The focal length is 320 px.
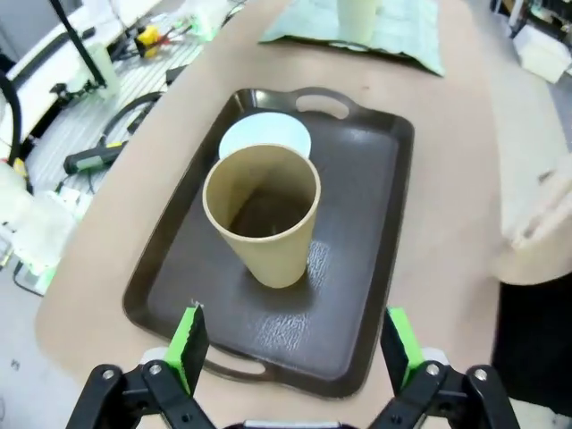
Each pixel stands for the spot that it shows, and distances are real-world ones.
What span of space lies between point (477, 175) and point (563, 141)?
1883 millimetres

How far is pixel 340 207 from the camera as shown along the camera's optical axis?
1.328 feet

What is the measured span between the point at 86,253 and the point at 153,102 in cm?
49.0

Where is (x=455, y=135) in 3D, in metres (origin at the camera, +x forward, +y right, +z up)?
(0.458, 0.264, 0.138)

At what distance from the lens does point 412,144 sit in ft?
1.370

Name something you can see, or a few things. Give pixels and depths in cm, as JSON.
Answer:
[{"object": "tall tan-brown cup", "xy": [264, 218], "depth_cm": 33.4}]

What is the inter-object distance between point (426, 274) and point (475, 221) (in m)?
0.111

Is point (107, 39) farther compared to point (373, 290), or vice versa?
point (107, 39)

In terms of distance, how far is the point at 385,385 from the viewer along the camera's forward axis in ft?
1.009

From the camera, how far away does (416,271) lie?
364 mm

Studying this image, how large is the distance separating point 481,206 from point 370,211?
16.5cm

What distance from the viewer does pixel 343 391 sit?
29.1 cm

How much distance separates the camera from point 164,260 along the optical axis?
1.268 ft

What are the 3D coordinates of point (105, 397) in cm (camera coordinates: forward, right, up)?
(7.5, -5.4, -5.2)

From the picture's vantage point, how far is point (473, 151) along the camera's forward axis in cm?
44.3

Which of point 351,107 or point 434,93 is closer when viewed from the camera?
point 351,107

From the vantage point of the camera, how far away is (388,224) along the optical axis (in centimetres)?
38.5

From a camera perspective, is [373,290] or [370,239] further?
[370,239]
